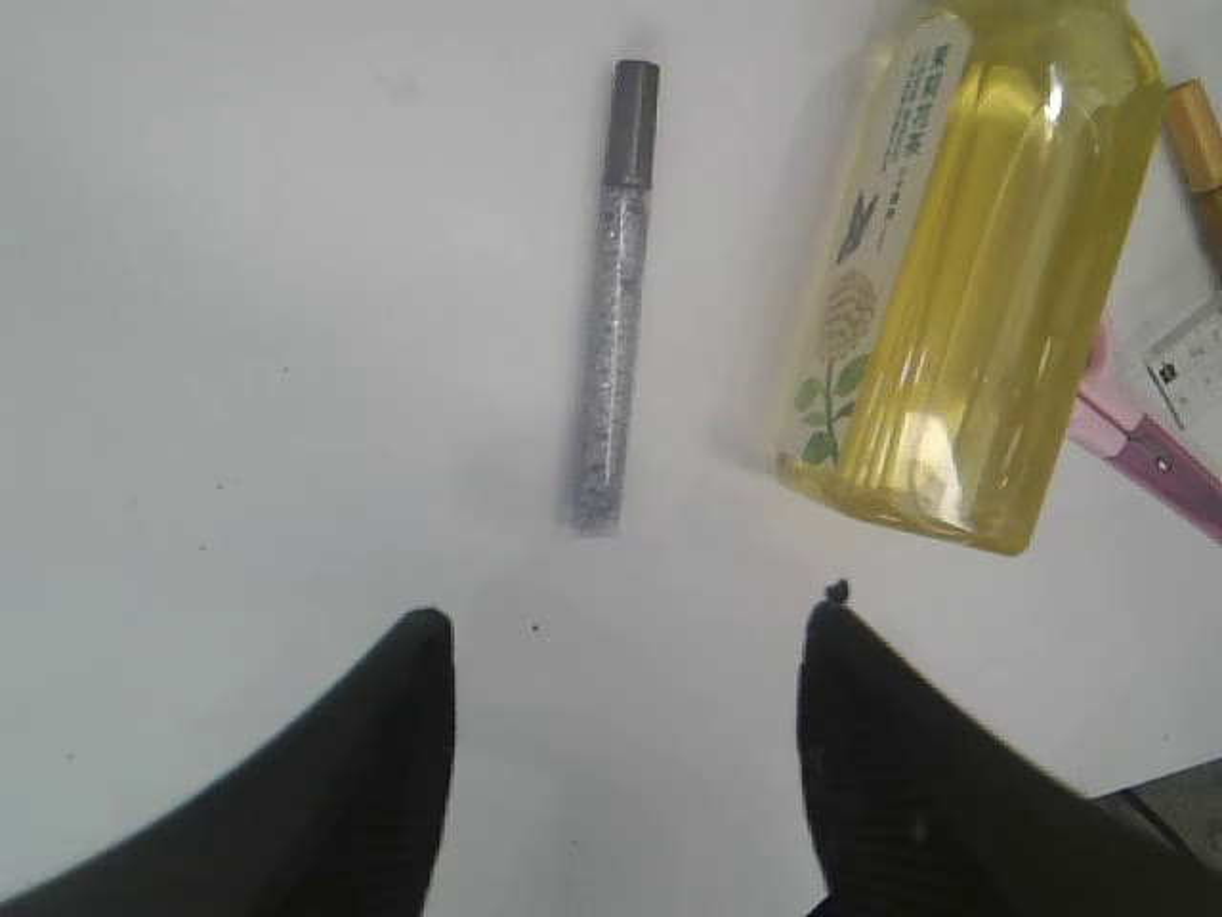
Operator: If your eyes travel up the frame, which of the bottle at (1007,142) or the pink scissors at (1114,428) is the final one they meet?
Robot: the bottle
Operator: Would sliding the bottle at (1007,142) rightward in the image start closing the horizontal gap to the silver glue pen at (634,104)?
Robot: no
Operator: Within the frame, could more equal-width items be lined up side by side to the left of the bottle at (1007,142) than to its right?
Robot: yes
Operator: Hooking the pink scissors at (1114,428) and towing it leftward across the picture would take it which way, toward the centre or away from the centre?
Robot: toward the centre
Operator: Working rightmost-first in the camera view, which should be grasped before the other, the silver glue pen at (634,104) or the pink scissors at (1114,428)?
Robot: the pink scissors
